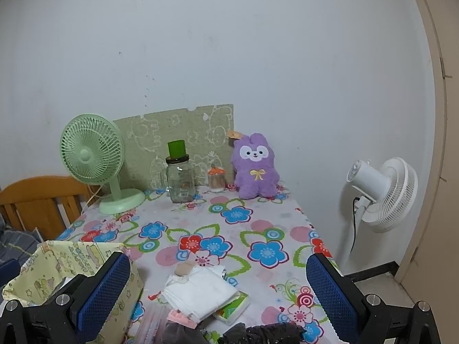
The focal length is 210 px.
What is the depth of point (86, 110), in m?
0.663
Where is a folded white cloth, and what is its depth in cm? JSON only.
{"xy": [200, 293], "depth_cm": 25.1}
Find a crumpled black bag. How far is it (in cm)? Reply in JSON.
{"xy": [262, 335], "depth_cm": 21.2}
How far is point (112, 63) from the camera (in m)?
0.598
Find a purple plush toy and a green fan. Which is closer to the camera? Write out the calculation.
Purple plush toy: pixel (255, 167), depth ≈ 62.6 cm
Green fan: pixel (97, 161), depth ≈ 51.6 cm
Compare the depths: 51.6 < 62.6
Answer: green fan
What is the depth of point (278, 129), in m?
0.702
